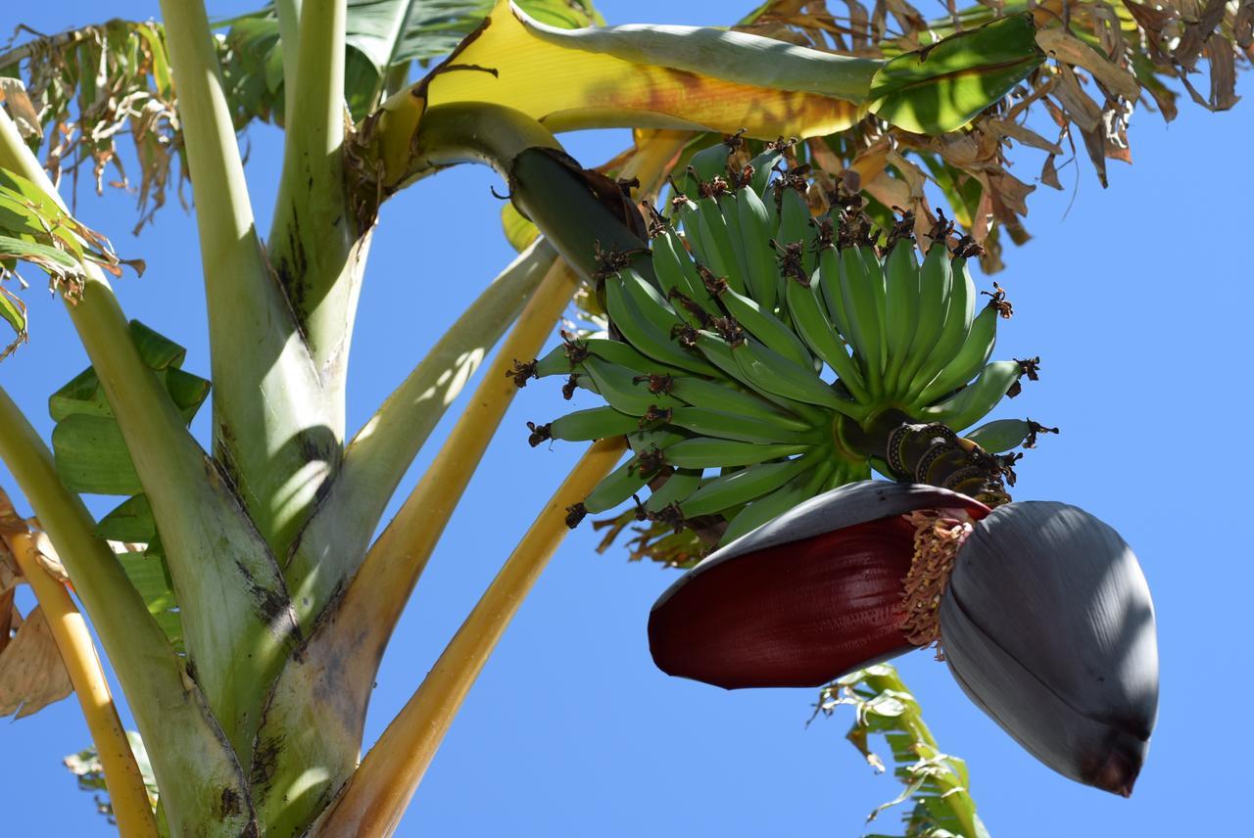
[request] how far away is the sunlit leaf blade located at (956, 76) from the camera in this shot
A rough figure will do.
[reply] Approximately 1.6 meters.
[request] how far away is the green banana bunch from the camera in this shot
A rough figure will do.
[reply] Approximately 1.4 meters.
[request] how far away is the banana stalk located at (457, 672) from the camera in this shot
A rough figure will do.
[reply] Approximately 1.7 meters.
